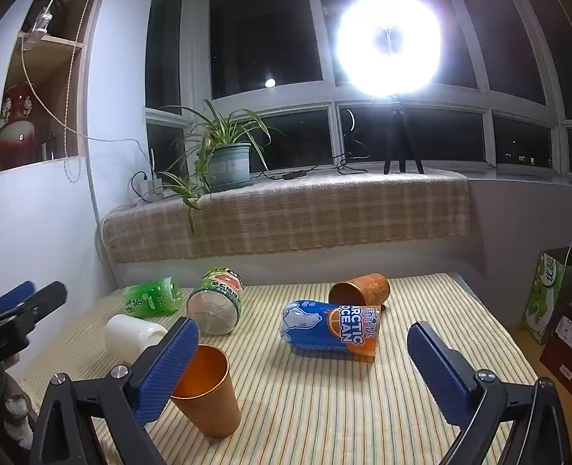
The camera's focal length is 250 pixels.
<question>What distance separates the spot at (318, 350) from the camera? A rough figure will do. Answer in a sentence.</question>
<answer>In camera coordinates, the spot at (318, 350) has a depth of 31 cm.</answer>
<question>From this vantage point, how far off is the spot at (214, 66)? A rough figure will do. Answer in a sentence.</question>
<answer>Looking through the camera, the spot at (214, 66) is about 113 cm away.</answer>
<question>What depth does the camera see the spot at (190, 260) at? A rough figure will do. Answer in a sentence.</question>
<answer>The photo places the spot at (190, 260) at a depth of 57 cm.</answer>
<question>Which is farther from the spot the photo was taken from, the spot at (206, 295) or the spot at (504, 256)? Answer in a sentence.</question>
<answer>When the spot at (206, 295) and the spot at (504, 256) are compared by camera distance, the farther is the spot at (504, 256).</answer>
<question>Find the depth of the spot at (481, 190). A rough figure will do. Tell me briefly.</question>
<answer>The spot at (481, 190) is at a depth of 42 cm.</answer>
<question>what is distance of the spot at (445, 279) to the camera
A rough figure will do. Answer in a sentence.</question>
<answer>From the lens, the spot at (445, 279) is about 42 cm away.</answer>
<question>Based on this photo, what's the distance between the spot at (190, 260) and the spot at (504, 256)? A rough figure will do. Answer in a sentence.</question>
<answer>From the spot at (190, 260) to the spot at (504, 256) it is 78 cm.</answer>
